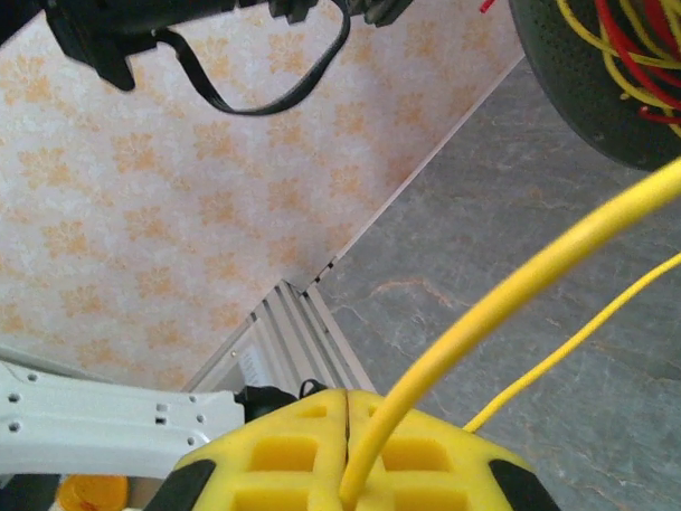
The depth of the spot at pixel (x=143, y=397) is 0.33 m.
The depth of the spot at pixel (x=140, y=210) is 0.56 m.
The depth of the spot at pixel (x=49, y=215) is 0.53 m.
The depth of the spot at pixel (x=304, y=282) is 0.72 m.
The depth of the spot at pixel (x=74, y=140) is 0.50 m.
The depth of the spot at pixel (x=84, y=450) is 0.29 m.
